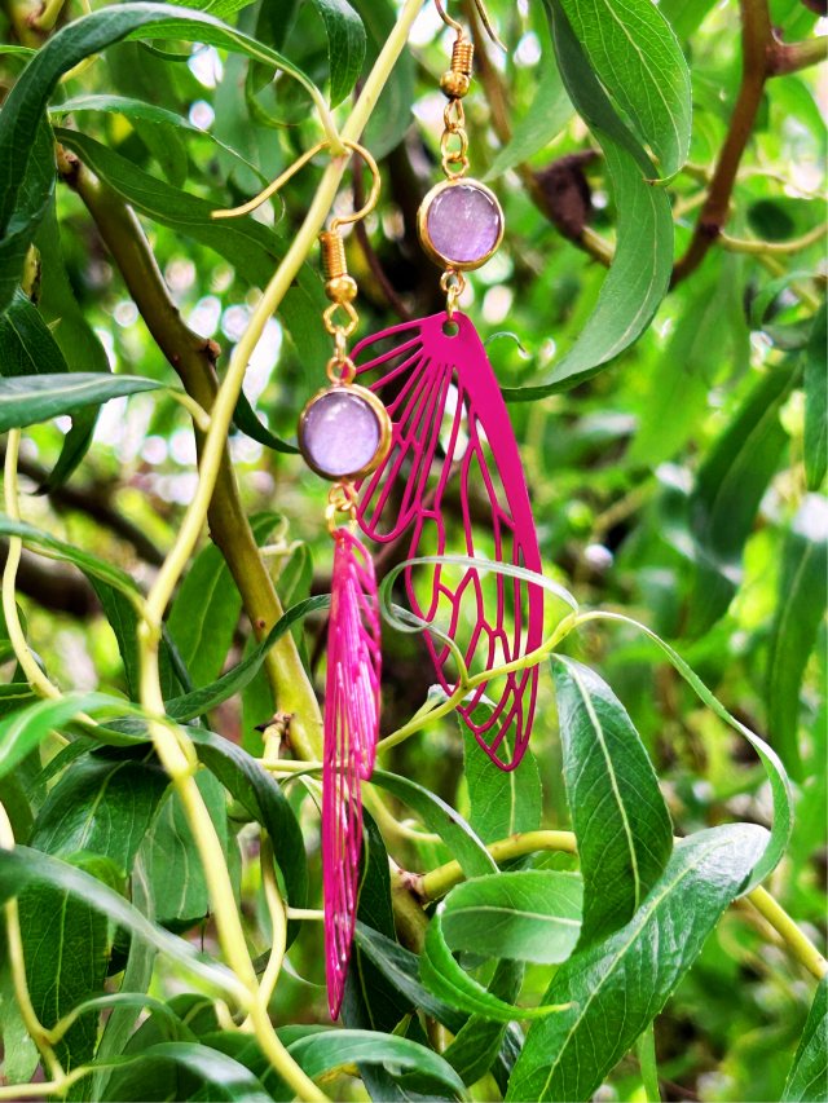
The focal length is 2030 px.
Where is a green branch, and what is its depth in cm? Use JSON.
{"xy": [225, 489], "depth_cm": 32.0}
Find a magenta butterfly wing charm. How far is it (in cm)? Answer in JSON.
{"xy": [346, 746], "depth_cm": 25.2}
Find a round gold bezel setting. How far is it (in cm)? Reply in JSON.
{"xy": [379, 422], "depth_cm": 25.2}
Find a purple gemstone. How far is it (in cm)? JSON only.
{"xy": [340, 433], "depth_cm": 25.2}
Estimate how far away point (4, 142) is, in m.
0.237
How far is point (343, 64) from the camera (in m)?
0.268
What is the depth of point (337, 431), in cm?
25.2
